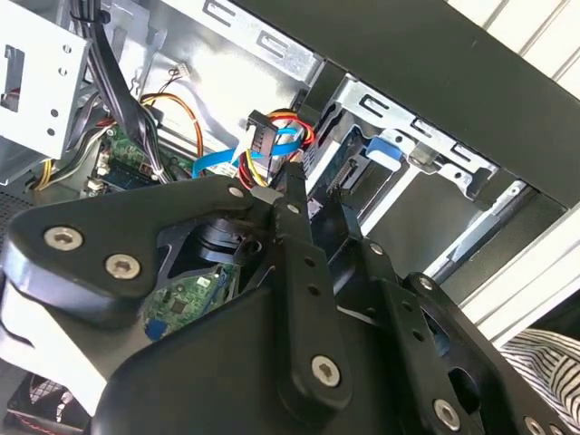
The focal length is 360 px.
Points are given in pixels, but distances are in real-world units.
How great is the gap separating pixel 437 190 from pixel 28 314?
0.783 ft

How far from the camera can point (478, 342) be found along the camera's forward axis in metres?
0.10

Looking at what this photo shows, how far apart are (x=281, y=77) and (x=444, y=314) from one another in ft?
0.82

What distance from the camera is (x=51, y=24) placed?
142mm

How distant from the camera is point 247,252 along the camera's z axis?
0.11 m

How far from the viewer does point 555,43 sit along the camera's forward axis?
0.937 ft

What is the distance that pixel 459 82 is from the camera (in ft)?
0.45

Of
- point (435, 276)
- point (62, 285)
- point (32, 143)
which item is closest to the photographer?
point (62, 285)

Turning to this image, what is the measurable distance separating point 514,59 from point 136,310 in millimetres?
149

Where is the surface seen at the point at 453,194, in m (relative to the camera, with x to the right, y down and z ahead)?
(0.102, -0.013, 0.222)

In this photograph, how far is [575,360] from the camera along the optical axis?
66.9 centimetres

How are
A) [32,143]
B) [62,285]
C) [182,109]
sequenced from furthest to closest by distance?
[182,109] → [32,143] → [62,285]

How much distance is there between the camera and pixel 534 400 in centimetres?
8.4

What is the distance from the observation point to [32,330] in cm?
6.5

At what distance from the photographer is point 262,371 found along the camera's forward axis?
0.215 feet

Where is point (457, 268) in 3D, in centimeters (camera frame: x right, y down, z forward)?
(8.7, 2.7, 18.5)

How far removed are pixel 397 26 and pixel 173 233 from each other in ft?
0.34

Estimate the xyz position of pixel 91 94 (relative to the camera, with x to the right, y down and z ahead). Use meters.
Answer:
(-0.130, -0.080, 0.235)

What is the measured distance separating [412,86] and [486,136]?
3.8 cm

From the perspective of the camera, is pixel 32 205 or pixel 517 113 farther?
pixel 32 205

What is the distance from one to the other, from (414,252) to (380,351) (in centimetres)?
16.4

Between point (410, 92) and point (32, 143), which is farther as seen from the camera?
point (32, 143)

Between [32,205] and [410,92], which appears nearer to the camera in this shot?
[410,92]
